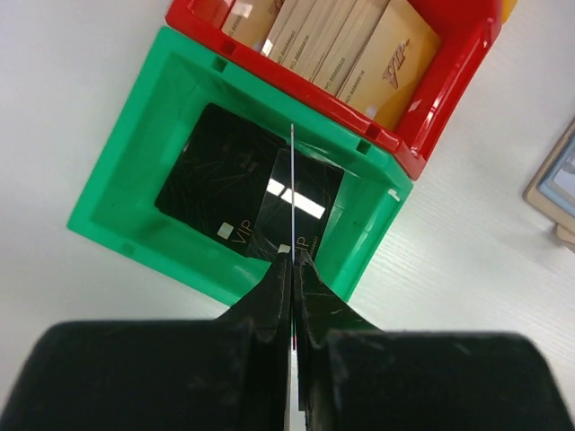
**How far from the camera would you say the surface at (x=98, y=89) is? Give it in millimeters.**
The depth is 251 millimeters.

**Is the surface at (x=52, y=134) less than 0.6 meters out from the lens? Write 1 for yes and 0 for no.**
1

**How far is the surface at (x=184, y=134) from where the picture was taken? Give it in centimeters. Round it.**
That's 25 centimeters.

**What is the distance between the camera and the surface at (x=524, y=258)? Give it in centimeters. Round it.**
Estimated at 30 centimeters.

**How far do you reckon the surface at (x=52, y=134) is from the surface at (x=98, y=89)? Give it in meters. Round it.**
Estimated: 0.05 meters.

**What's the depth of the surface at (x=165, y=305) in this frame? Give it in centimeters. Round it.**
Estimated at 28 centimeters.

